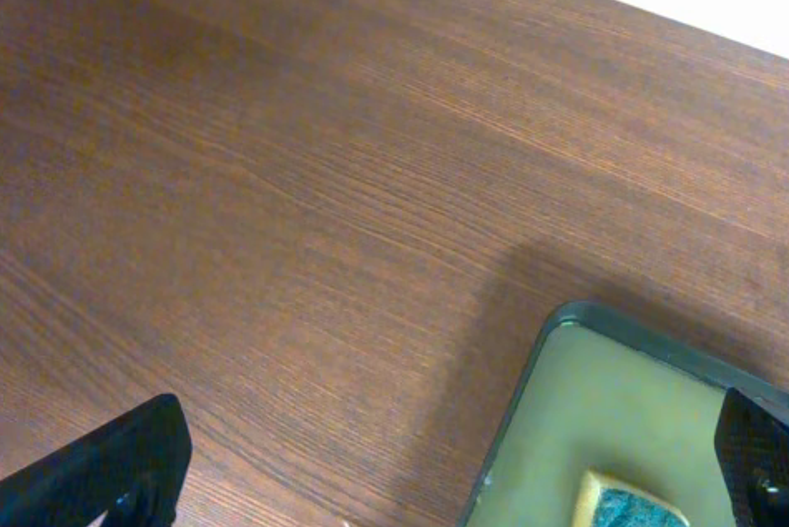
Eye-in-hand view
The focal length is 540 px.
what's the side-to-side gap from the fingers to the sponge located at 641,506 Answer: right 104mm
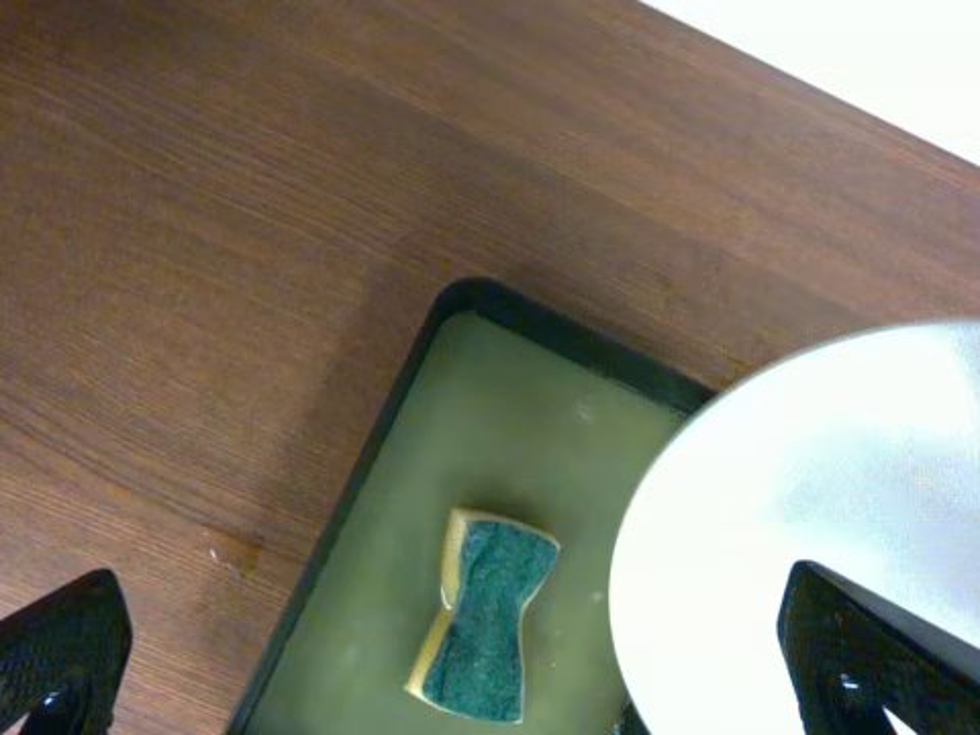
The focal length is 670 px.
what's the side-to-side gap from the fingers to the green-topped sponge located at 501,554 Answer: right 22mm
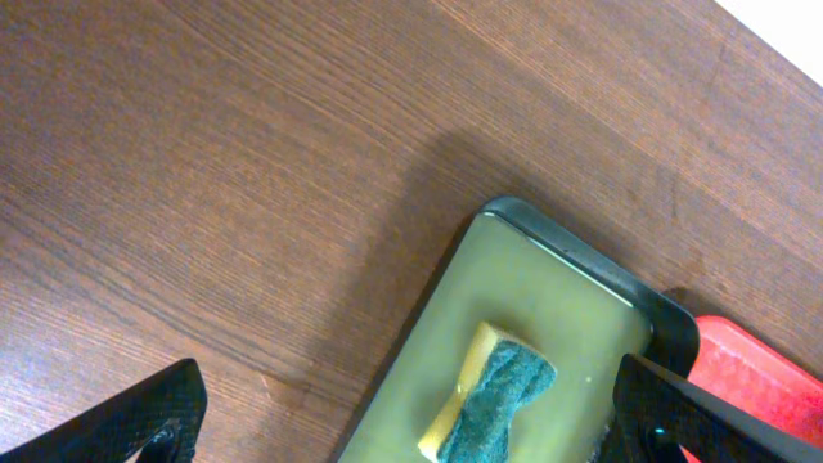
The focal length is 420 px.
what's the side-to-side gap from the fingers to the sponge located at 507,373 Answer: right 62mm
